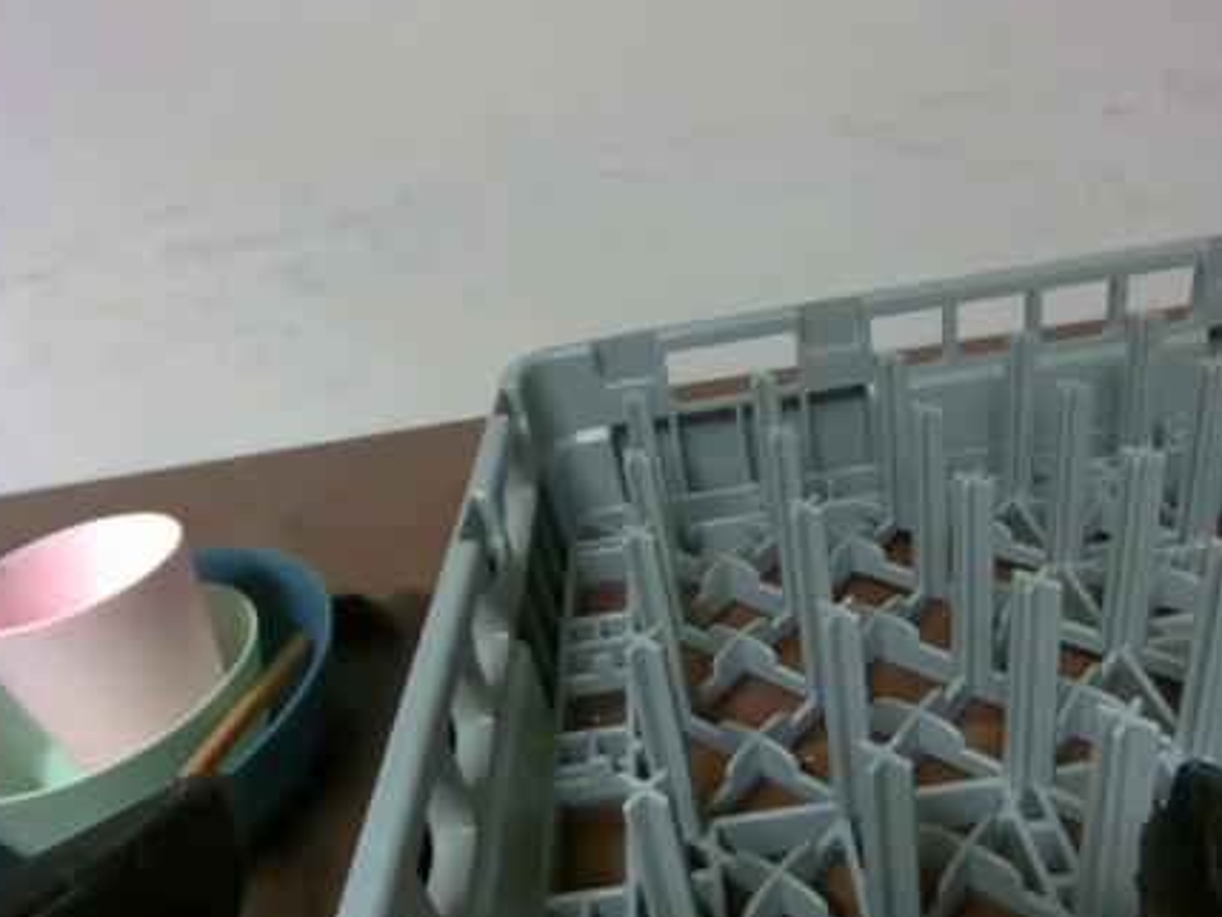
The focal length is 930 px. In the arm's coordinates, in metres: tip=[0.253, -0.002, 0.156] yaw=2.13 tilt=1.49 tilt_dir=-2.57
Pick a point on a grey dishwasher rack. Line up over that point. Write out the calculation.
Grey dishwasher rack: at (977, 658)
Where the gripper would land: below the image
Offset right in the image ≈ 0.077 m
Offset up in the image ≈ 0.193 m
Image right, in the arm's axes = (cos(yaw), sin(yaw)) = (cos(2.13), sin(2.13)) = (-0.531, 0.848)
Image up, in the arm's axes = (-sin(yaw), cos(yaw)) = (-0.848, -0.531)
Move = offset right * image right + offset up * image up = 0.077 * (-0.531, 0.848) + 0.193 * (-0.848, -0.531) = (-0.205, -0.037) m
Goal = tip + move = (0.253, -0.002) + (-0.205, -0.037) = (0.048, -0.039) m
Length of the move = sqrt((-0.205)^2 + (-0.037)^2) = 0.208 m
Lined up to begin with (within 0.02 m)? 0.208 >= 0.02, so no
